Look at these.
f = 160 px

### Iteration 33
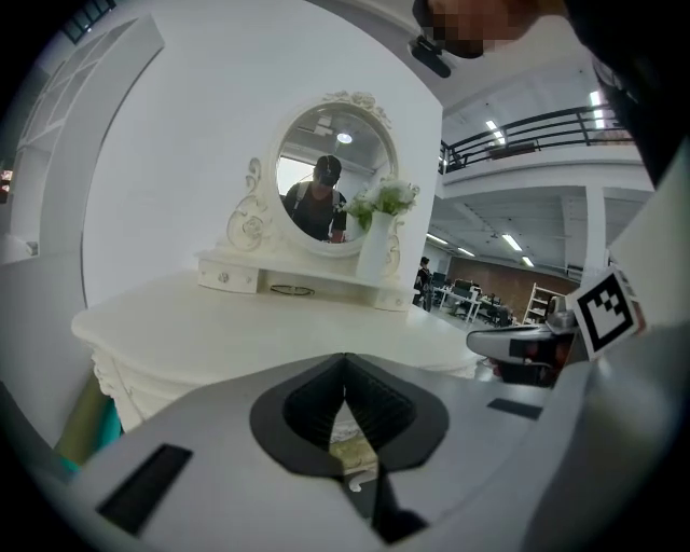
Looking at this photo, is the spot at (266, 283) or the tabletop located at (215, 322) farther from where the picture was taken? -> the spot at (266, 283)
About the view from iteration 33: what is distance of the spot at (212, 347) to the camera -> approx. 183 mm
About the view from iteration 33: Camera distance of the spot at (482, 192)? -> approx. 1822 mm

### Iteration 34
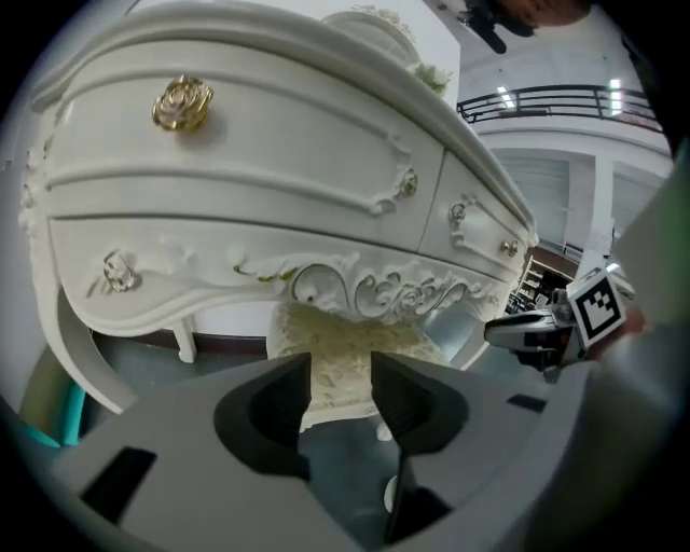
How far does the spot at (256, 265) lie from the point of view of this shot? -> approx. 95 mm
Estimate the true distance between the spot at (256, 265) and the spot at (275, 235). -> approx. 22 mm
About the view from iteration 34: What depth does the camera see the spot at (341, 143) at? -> approx. 89 mm
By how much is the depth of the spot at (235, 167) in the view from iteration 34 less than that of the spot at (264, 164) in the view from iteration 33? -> 361 mm
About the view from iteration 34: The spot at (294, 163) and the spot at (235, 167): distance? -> approx. 34 mm
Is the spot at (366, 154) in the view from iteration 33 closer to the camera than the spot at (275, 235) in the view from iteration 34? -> no
